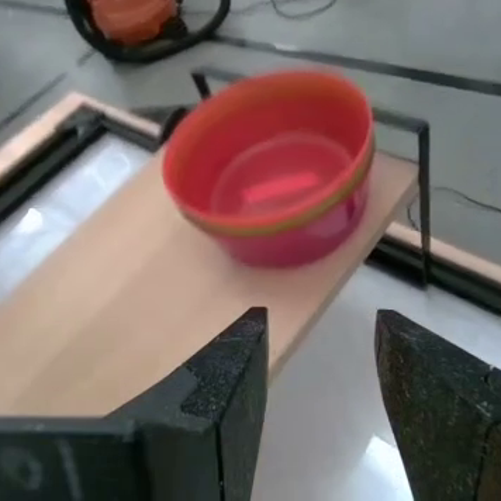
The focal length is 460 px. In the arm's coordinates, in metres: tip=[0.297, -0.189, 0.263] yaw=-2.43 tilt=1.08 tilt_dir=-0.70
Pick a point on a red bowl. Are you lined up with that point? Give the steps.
Red bowl: pixel (268, 156)
Spot straight below the gripper: (383, 466)
Gap right in the picture: about -0.047 m
Gap up in the picture: about 0.189 m
Picture right, in the arm's axes = (cos(yaw), sin(yaw)) = (cos(-2.43), sin(-2.43)) = (-0.757, -0.653)
Picture up, in the arm's axes = (-sin(yaw), cos(yaw)) = (0.653, -0.757)
Move = gap right * picture right + gap up * picture up = -0.047 * (-0.757, -0.653) + 0.189 * (0.653, -0.757) = (0.159, -0.112) m
Goal = tip + move = (0.297, -0.189) + (0.159, -0.112) = (0.456, -0.301) m
Distance to move = sqrt(0.159^2 + (-0.112)^2) = 0.194 m
Lined up (within 0.02 m)? 0.194 >= 0.02, so no
